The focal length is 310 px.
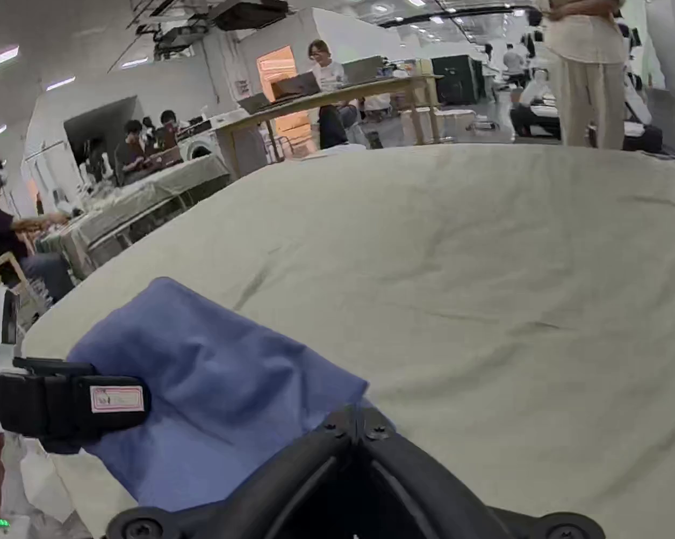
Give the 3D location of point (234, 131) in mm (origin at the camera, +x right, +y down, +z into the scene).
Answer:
(-896, -1180, 2373)

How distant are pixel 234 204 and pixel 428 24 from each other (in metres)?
8.119

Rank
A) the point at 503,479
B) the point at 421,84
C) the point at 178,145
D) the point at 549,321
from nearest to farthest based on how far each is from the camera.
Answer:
the point at 503,479 → the point at 549,321 → the point at 421,84 → the point at 178,145

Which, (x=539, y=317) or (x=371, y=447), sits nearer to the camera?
(x=371, y=447)

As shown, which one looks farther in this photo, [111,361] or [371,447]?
[111,361]

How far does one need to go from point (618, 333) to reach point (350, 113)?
9.302 ft

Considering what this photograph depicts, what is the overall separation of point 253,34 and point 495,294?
8.360 meters

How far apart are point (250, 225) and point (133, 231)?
134.6 centimetres

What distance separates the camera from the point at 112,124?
479.6 cm

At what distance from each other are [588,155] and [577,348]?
2.437ft

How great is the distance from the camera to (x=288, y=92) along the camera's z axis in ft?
6.850

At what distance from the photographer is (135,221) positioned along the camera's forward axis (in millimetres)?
1508

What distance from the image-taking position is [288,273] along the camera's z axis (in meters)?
0.421

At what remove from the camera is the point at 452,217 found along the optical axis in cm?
45.1

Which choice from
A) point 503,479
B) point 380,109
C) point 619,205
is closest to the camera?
point 503,479

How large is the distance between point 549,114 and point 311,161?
9.896 ft

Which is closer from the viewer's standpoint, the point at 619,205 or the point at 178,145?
the point at 619,205

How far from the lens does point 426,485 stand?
6.0cm

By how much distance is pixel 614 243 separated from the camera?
28.9 cm

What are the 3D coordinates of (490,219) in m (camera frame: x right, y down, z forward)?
(0.230, -0.077, 0.420)

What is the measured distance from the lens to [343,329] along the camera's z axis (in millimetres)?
299

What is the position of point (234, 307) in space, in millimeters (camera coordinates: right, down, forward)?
(-134, 48, 379)

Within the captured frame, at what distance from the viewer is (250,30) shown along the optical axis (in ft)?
19.194
